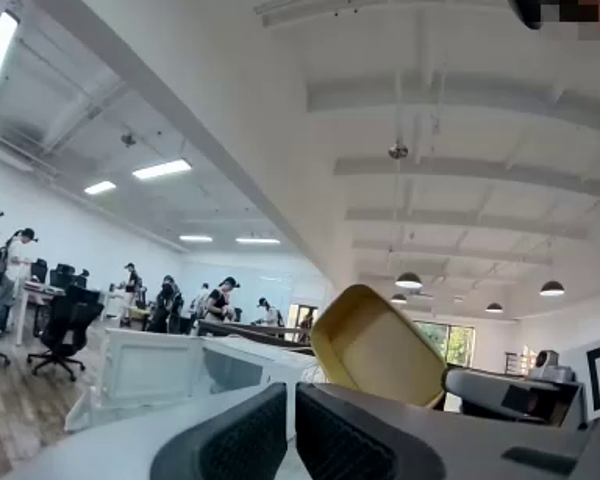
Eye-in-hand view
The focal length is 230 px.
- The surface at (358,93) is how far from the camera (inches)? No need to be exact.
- 96 inches or so.
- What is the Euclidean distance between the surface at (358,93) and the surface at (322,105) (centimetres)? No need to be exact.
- About 42 centimetres.
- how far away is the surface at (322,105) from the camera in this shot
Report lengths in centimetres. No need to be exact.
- The camera is 256 centimetres from the surface at (322,105).
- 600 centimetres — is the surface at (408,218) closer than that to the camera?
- Yes.
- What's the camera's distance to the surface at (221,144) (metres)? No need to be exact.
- Estimated at 1.45 metres.
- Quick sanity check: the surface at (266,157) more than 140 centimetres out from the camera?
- Yes.
